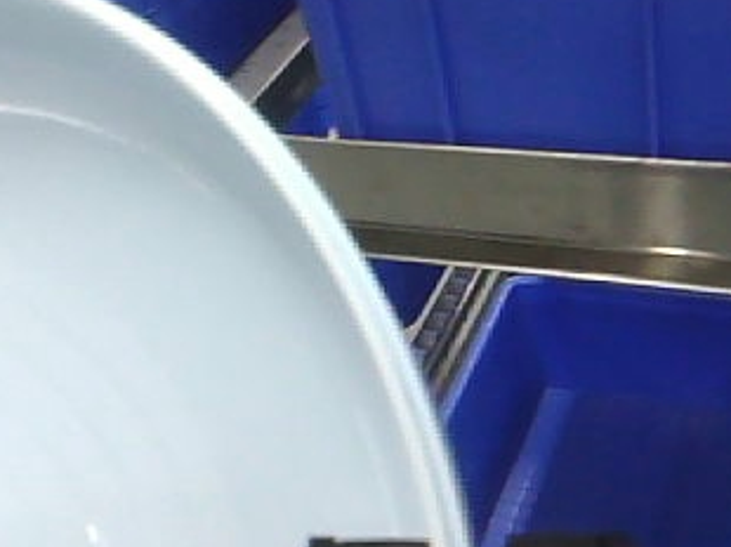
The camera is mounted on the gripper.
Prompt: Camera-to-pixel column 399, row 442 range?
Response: 12.5 cm

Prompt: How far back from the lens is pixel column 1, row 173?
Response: 17.2 cm

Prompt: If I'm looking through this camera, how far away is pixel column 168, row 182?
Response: 16.0 cm

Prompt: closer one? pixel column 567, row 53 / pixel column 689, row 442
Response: Pixel column 567, row 53

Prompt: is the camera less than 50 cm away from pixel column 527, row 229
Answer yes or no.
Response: No

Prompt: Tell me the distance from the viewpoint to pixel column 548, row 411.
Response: 143.7 cm

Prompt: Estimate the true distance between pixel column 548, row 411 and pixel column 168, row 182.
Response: 131.5 cm

